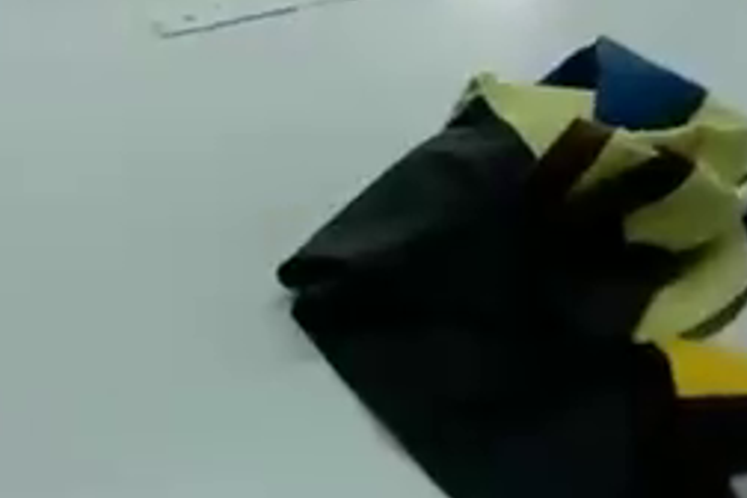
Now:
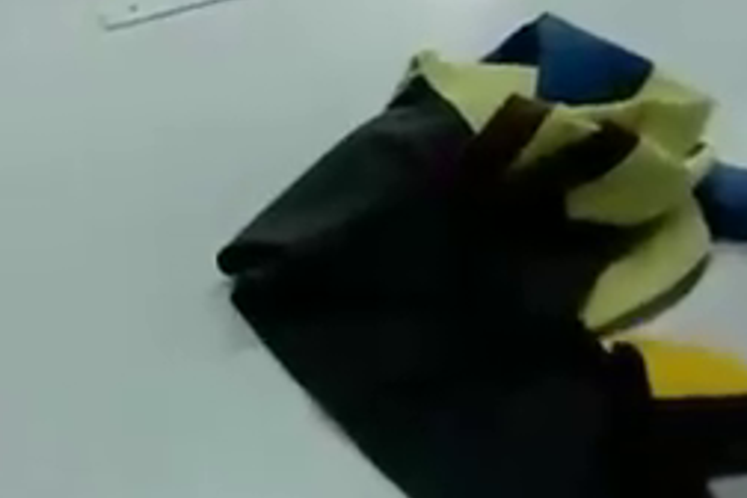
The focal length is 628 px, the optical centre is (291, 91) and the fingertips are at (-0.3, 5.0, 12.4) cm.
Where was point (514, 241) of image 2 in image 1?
[572, 263]
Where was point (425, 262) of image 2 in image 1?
[484, 281]
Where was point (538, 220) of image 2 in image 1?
[596, 243]
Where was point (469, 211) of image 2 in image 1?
[531, 233]
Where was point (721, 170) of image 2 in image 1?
out of view
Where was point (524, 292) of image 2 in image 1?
[579, 314]
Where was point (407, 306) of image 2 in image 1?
[466, 324]
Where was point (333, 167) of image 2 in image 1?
[393, 185]
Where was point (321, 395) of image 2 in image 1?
[379, 409]
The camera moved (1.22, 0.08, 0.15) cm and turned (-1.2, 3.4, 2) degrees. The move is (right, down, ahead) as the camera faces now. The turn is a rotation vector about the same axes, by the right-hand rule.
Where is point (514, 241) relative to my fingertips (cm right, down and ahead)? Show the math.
In image 1: (572, 263)
Lens distortion: too large to triangulate
Depth: about 23.8 cm
Right of the camera: about 9.0 cm
Down from the camera: about 6.1 cm
From the fingertips = (right, down, depth) - fingertips = (9.0, 6.1, 23.8) - (-0.3, 5.0, 12.4) = (9.3, 1.1, 11.4) cm
Between the fingers? no
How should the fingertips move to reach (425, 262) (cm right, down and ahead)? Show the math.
In image 1: (484, 281)
Lens distortion: too large to triangulate
Depth: about 23.8 cm
Right of the camera: about 5.3 cm
Down from the camera: about 6.8 cm
From the fingertips = (right, down, depth) - fingertips = (5.3, 6.8, 23.8) - (-0.3, 5.0, 12.4) = (5.6, 1.8, 11.4) cm
Between the fingers? no
